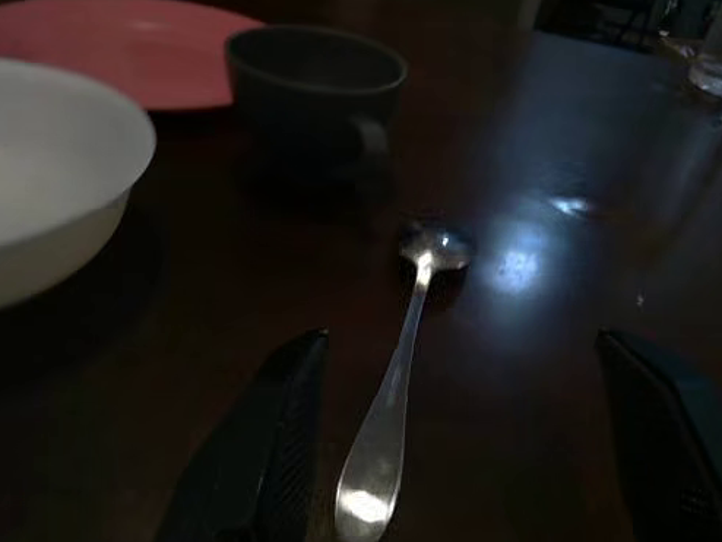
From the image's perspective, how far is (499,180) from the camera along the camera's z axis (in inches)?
14.96

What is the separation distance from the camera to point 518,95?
0.51 metres

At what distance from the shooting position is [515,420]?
0.23 meters

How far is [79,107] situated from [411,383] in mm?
195

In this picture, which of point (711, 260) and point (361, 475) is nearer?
point (361, 475)

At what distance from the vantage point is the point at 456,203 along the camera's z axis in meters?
0.35

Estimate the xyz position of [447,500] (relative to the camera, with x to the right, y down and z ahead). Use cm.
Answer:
(2.9, 7.6, 19.5)

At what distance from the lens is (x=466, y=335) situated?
25.9cm

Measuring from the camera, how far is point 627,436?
89 millimetres

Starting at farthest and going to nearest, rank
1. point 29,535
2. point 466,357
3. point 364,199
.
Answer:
point 364,199, point 466,357, point 29,535

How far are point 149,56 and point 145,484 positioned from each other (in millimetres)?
348

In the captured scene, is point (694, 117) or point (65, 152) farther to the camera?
point (694, 117)

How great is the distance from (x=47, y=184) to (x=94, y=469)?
148 millimetres

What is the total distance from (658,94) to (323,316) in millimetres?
497

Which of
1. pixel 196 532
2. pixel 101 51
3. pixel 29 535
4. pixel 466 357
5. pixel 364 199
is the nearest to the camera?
pixel 196 532

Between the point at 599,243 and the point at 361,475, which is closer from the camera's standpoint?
the point at 361,475

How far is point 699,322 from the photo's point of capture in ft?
0.96

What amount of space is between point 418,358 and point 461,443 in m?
0.04

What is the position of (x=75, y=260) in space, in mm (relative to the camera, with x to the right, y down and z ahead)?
(-98, -4, 212)

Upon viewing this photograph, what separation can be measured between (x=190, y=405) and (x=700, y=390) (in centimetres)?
17.1

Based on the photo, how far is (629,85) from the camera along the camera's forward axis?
23.40 inches

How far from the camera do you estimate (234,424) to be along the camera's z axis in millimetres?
79

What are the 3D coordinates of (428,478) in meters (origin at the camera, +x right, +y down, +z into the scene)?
(0.023, 0.070, 0.201)
